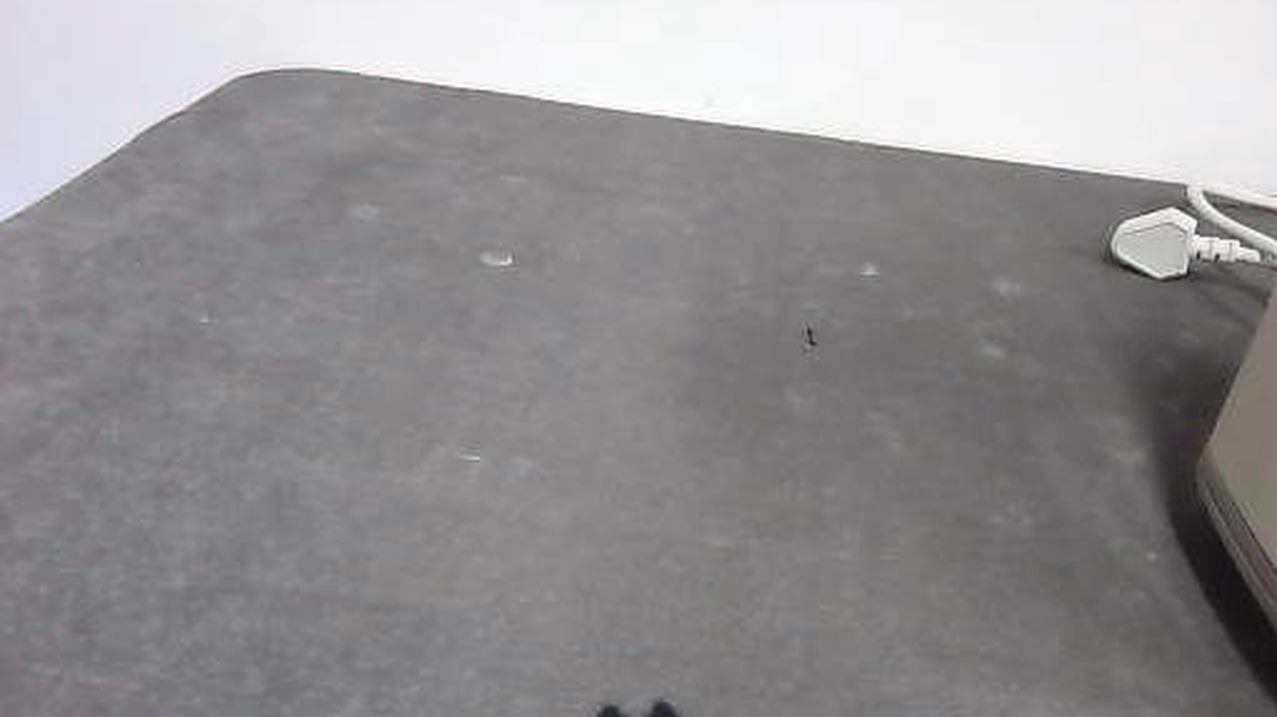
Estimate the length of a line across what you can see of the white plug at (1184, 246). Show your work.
Physical size ≈ 3.1 cm
Opposite edges: (1176, 208), (1189, 270)
Size in pixels = √((1189 − 1176)² + (270 − 208)²) = 63 px
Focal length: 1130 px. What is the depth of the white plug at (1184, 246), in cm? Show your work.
Depth = focal length × physical size / size in pixels = 1130 × 3.1 / 63 = 55.6 cm
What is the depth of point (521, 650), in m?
0.304
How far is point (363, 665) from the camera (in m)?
0.294
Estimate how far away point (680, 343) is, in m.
0.464
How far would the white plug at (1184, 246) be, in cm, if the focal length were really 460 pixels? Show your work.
Depth = focal length × physical size / size in pixels = 460 × 3.1 / 63 = 22.6 cm
